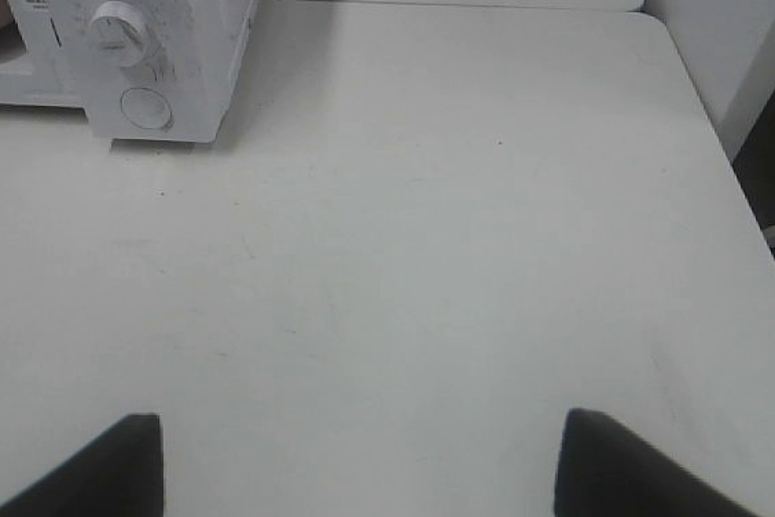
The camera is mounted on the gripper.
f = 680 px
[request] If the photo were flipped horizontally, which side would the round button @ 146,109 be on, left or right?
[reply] right
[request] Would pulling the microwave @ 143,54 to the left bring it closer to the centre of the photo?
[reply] no
